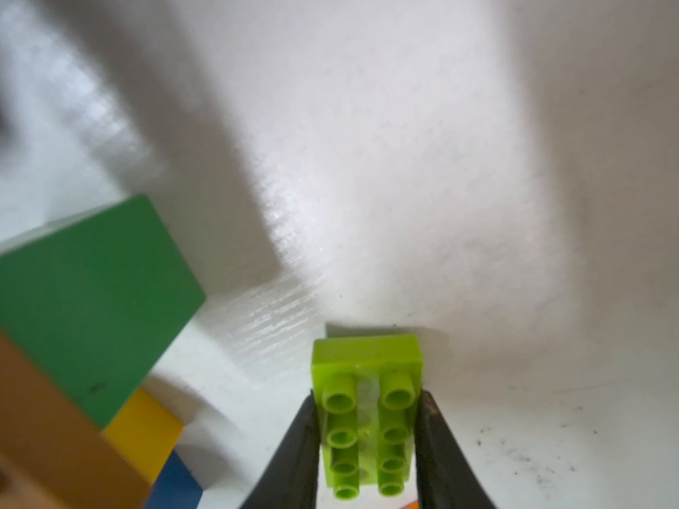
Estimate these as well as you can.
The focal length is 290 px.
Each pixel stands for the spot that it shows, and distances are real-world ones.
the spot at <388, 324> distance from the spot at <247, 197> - 6 centimeters
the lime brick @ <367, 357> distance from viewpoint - 9 centimeters
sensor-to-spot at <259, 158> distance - 7 centimeters
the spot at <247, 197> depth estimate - 8 centimeters
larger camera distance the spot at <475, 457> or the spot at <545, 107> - The spot at <475, 457>
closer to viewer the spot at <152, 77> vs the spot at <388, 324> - The spot at <152, 77>
